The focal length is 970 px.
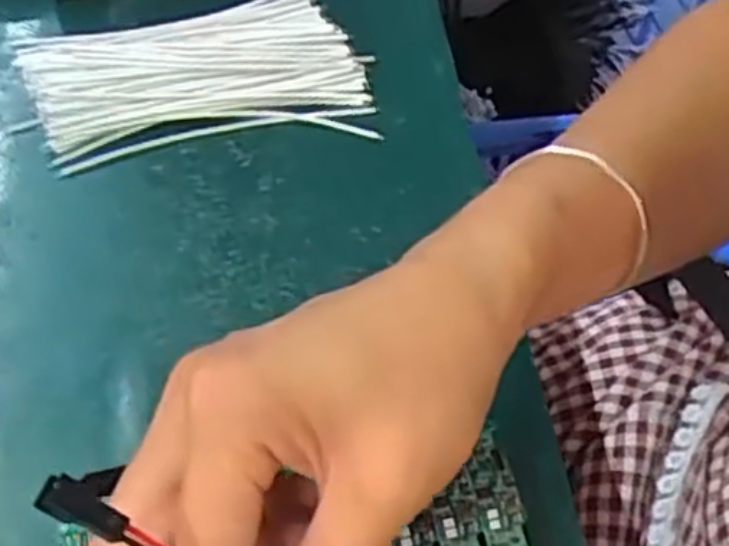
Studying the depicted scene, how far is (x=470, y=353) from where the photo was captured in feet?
0.801

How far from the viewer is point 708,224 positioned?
359mm

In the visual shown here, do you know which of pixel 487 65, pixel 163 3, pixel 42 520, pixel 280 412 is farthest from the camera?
pixel 487 65

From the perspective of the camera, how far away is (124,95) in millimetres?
445

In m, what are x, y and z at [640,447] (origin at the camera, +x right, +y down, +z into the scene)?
(0.124, 0.078, 0.426)

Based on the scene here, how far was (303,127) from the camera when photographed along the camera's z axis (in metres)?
0.449

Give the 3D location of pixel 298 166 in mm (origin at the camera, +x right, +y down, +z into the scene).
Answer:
(-29, -47, 431)

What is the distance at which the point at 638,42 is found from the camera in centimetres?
129.2

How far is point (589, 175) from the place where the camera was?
0.312 metres

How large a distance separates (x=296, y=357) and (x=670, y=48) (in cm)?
22.1

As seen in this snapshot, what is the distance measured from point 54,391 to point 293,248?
0.354ft

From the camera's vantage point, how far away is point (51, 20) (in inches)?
20.34

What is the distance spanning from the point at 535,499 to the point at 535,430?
0.101 feet

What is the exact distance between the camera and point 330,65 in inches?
18.22

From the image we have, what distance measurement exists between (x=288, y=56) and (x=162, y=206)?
10.2cm

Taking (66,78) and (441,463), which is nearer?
(441,463)

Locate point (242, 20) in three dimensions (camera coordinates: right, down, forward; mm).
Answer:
(-58, -121, 476)

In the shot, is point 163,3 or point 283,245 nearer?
point 283,245

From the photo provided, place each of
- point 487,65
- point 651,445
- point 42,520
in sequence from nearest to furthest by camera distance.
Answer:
point 42,520 < point 651,445 < point 487,65

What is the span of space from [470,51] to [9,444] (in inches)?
40.32

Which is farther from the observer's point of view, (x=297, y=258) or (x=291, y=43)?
(x=291, y=43)

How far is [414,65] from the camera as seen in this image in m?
0.480
